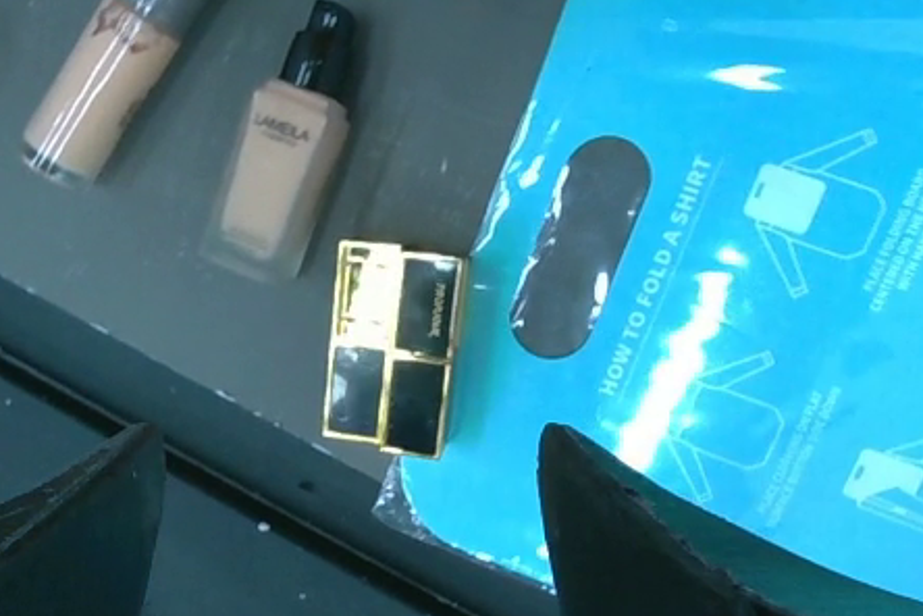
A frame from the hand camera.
Is the statement that the black cap at (317, 63) outsizes the gold-rimmed compact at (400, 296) in real life untrue?
Answer: yes
Which one could be packed into the other's tight-fitting case, the gold-rimmed compact or the black cap at (317, 63)?
Answer: the black cap
In a top-bottom mirrored copy of this photo, which side shows the black cap at (317, 63), left or right?
Answer: left
Does the black cap at (317, 63) appear somewhere other than left of the photo's centre?
Answer: no
